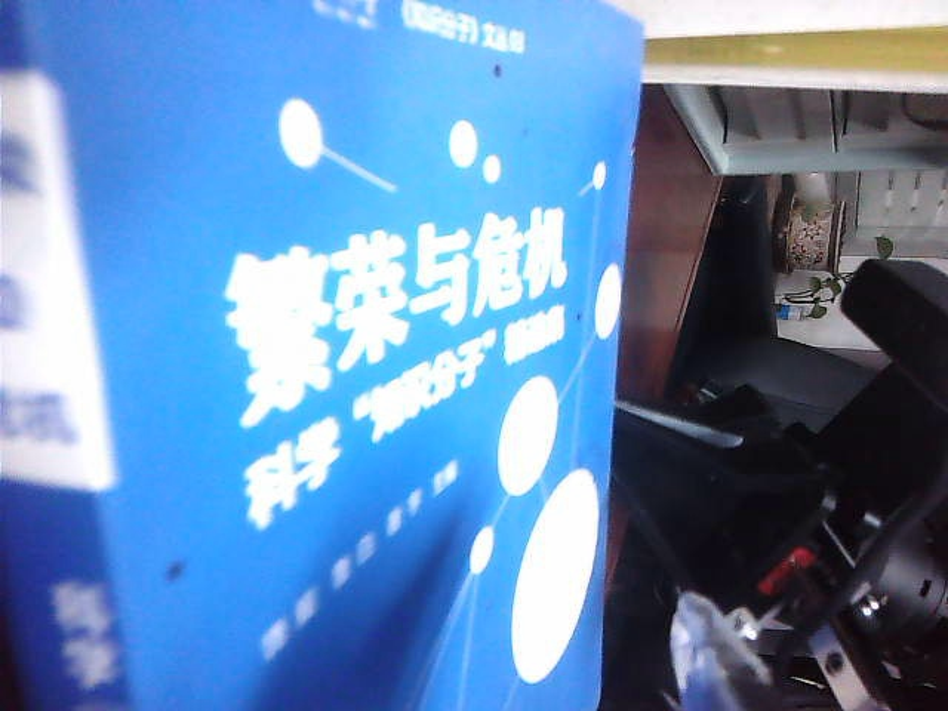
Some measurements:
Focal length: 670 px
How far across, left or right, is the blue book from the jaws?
left by 0.013 metres
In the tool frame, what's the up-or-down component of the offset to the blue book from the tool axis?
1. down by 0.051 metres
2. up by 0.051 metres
2
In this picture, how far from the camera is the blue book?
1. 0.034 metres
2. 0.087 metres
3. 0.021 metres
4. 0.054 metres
2
